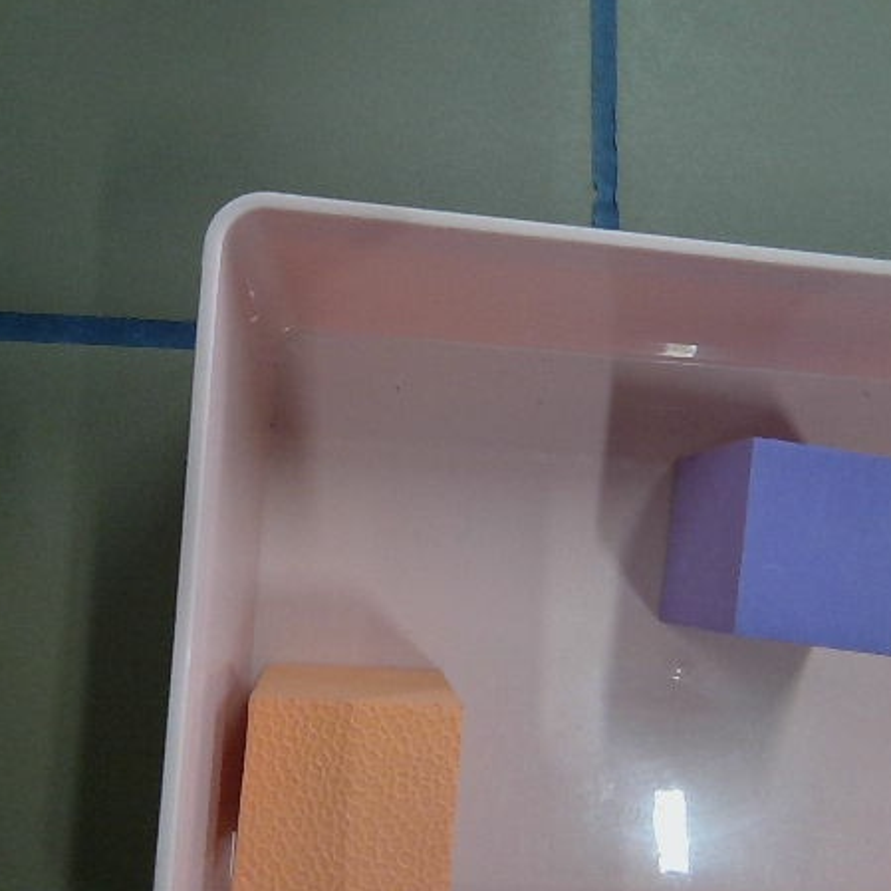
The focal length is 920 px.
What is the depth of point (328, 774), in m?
0.259
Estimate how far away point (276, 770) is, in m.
0.257
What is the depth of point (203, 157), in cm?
33.0
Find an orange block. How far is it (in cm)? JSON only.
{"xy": [350, 780], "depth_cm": 25.9}
